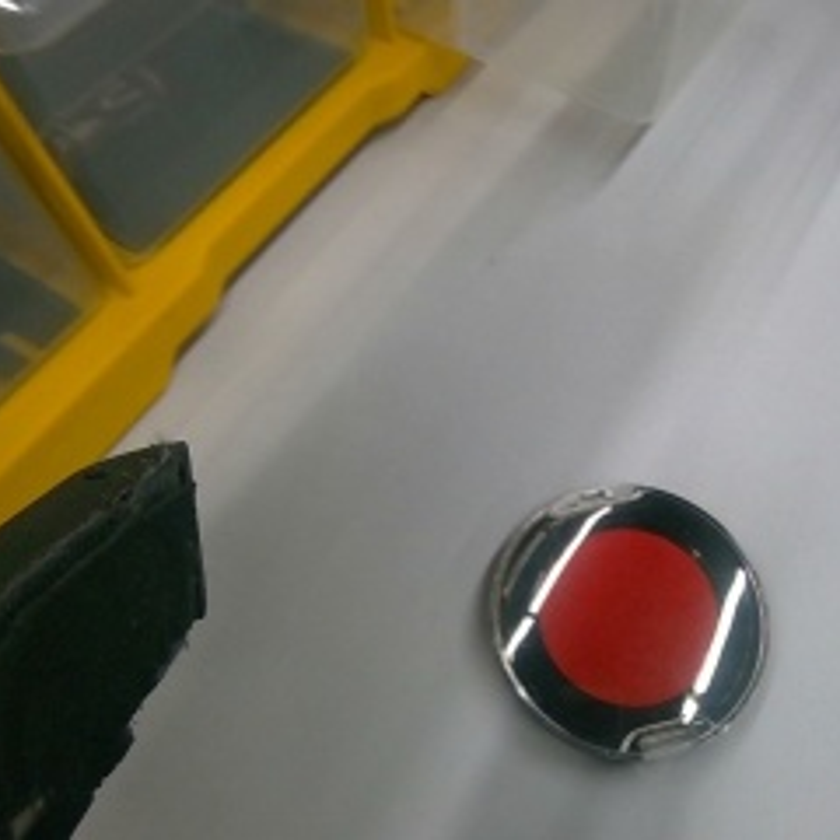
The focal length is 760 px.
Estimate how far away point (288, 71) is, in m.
0.223
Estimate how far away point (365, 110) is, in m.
0.245
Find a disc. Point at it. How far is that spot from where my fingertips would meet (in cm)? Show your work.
Where the fingertips would meet: pixel (568, 470), depth ≈ 11.4 cm
Disc: pixel (628, 621), depth ≈ 17.4 cm
Ahead = object depth - fingertip depth = 17.4 - 11.4 = 6.0 cm
Right of the fingertips ≈ 1.9 cm
Down from the fingertips ≈ 3.9 cm
Total distance = sqrt(ahead^2 + right^2 + down^2) = sqrt(6.0^2 + 1.9^2 + 3.9^2) = 7.4 cm
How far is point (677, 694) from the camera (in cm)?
16.6
